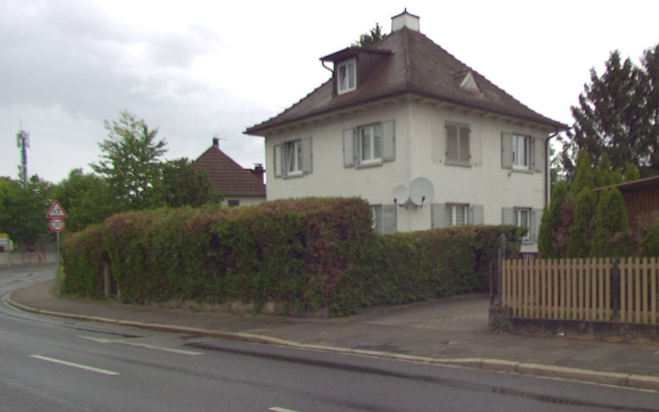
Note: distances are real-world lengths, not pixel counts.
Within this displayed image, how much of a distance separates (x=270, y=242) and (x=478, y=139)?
412 inches

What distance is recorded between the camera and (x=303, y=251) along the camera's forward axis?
14.5 m

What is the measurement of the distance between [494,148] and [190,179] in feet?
56.8

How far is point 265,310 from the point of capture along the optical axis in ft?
51.0

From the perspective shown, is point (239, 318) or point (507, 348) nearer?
point (507, 348)

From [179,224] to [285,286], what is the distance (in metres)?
4.34

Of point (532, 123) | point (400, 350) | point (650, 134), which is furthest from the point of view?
point (650, 134)

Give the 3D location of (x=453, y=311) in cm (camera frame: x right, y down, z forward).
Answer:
(281, 233, 1433)

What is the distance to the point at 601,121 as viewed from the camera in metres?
45.0

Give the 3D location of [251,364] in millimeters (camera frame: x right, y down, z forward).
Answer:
(-1880, 3720, 15595)

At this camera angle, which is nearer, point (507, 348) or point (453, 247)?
point (507, 348)

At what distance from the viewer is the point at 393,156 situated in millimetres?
20758

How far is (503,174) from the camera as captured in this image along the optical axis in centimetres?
2321

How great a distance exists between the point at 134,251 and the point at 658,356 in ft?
52.1

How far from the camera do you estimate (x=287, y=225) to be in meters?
14.4

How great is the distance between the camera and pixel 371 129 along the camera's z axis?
21.9 m

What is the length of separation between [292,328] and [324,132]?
11.6 meters

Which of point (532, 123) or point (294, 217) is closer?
point (294, 217)

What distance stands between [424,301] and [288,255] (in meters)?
3.83

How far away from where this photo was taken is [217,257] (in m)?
16.7

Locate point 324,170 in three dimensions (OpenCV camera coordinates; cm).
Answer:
(-14, -124, 2372)

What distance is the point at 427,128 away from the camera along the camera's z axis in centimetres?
2083

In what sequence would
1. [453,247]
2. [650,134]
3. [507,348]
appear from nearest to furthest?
[507,348] < [453,247] < [650,134]
